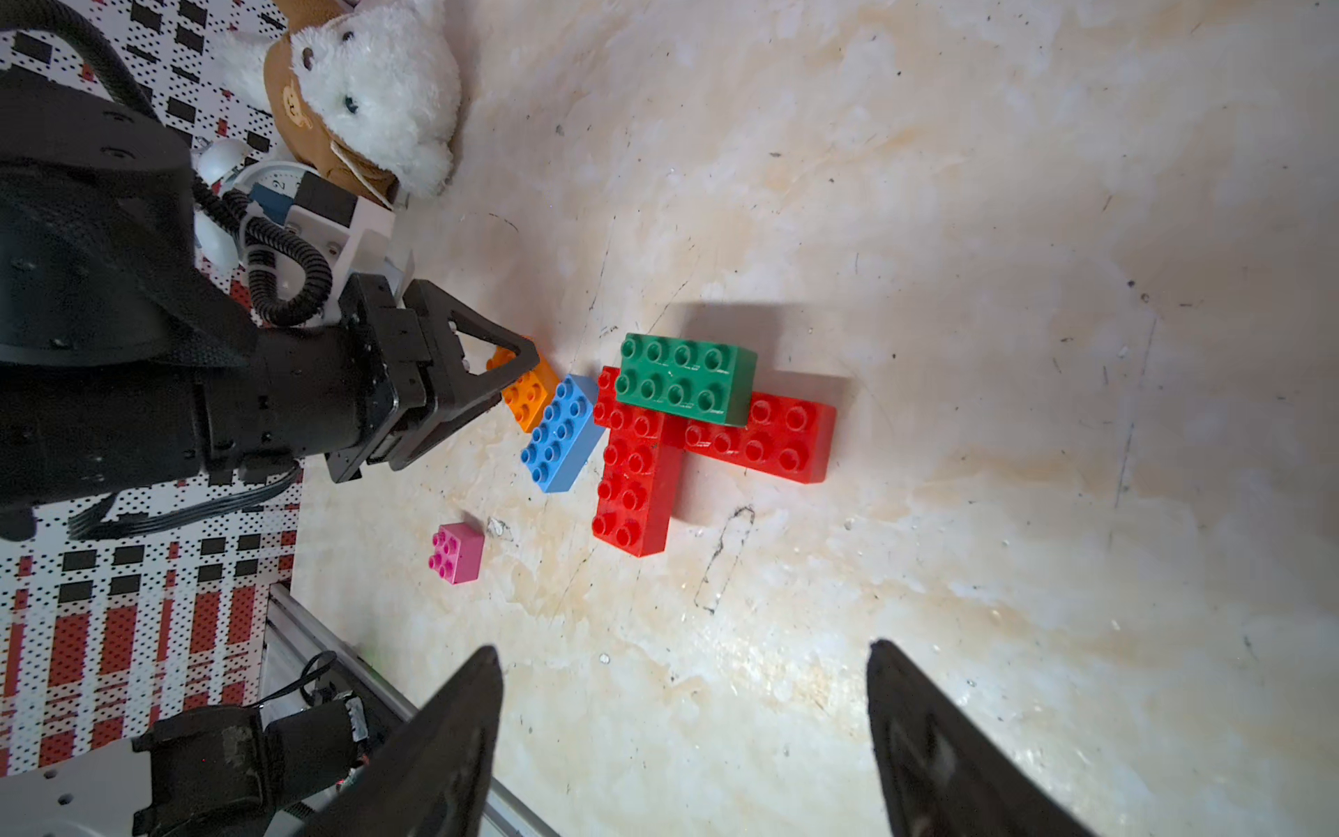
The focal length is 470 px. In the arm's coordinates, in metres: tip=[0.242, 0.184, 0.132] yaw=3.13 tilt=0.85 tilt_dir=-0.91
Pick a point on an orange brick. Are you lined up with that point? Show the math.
Orange brick: pixel (527, 396)
Spot straight below the gripper: (850, 586)
Offset right in the image ≈ -0.191 m
Offset up in the image ≈ 0.093 m
Image right, in the arm's axes = (cos(yaw), sin(yaw)) = (cos(3.13), sin(3.13)) = (-1.000, 0.012)
Image up, in the arm's axes = (-sin(yaw), cos(yaw)) = (-0.012, -1.000)
Move = offset right · image right + offset up · image up = -0.191 · (-1.000, 0.012) + 0.093 · (-0.012, -1.000) = (0.190, -0.095) m
New position = tip + move = (0.242, 0.184) + (0.190, -0.095) = (0.432, 0.089) m
Length of the move = √(0.190² + (-0.095)²) = 0.212 m
Lined up (within 0.02 m)? 0.212 ≥ 0.02, so no
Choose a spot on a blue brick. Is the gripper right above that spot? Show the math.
Blue brick: pixel (565, 437)
Spot straight below the gripper: (850, 586)
Offset right in the image ≈ -0.151 m
Offset up in the image ≈ 0.065 m
Image right, in the arm's axes = (cos(yaw), sin(yaw)) = (cos(3.13), sin(3.13)) = (-1.000, 0.012)
Image up, in the arm's axes = (-sin(yaw), cos(yaw)) = (-0.012, -1.000)
Move = offset right · image right + offset up · image up = -0.151 · (-1.000, 0.012) + 0.065 · (-0.012, -1.000) = (0.150, -0.067) m
New position = tip + move = (0.242, 0.184) + (0.150, -0.067) = (0.392, 0.117) m
Length of the move = √(0.150² + (-0.067)²) = 0.164 m
Lined up (within 0.02 m)? 0.164 ≥ 0.02, so no
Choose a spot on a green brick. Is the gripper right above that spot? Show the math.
Green brick: pixel (690, 379)
Spot straight below the gripper: (850, 586)
Offset right in the image ≈ -0.053 m
Offset up in the image ≈ 0.082 m
Image right, in the arm's axes = (cos(yaw), sin(yaw)) = (cos(3.13), sin(3.13)) = (-1.000, 0.012)
Image up, in the arm's axes = (-sin(yaw), cos(yaw)) = (-0.012, -1.000)
Move = offset right · image right + offset up · image up = -0.053 · (-1.000, 0.012) + 0.082 · (-0.012, -1.000) = (0.052, -0.083) m
New position = tip + move = (0.242, 0.184) + (0.052, -0.083) = (0.294, 0.101) m
Length of the move = √(0.052² + (-0.083)²) = 0.098 m
Lined up (within 0.02 m)? 0.098 ≥ 0.02, so no
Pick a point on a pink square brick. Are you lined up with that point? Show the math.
Pink square brick: pixel (457, 542)
Spot straight below the gripper: (850, 586)
Offset right in the image ≈ -0.270 m
Offset up in the image ≈ 0.003 m
Image right, in the arm's axes = (cos(yaw), sin(yaw)) = (cos(3.13), sin(3.13)) = (-1.000, 0.012)
Image up, in the arm's axes = (-sin(yaw), cos(yaw)) = (-0.012, -1.000)
Move = offset right · image right + offset up · image up = -0.270 · (-1.000, 0.012) + 0.003 · (-0.012, -1.000) = (0.270, -0.006) m
New position = tip + move = (0.242, 0.184) + (0.270, -0.006) = (0.512, 0.178) m
Length of the move = √(0.270² + (-0.006)²) = 0.270 m
Lined up (within 0.02 m)? 0.270 ≥ 0.02, so no
